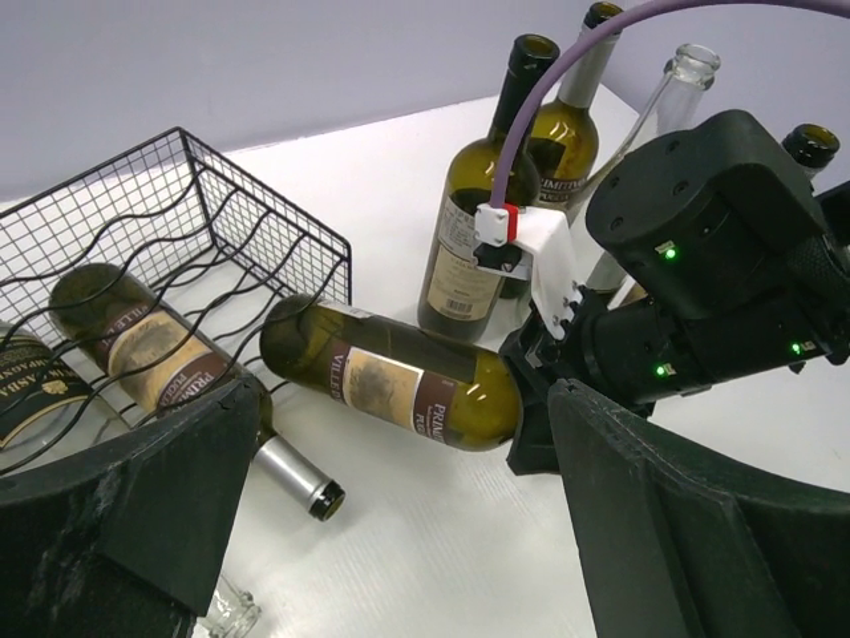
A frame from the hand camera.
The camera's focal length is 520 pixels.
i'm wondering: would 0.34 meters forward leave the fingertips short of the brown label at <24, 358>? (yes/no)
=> No.
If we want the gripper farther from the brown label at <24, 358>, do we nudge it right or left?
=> right
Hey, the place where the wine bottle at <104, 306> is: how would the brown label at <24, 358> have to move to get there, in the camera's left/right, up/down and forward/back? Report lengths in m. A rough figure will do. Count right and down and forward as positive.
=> (0.03, -0.04, 0.04)
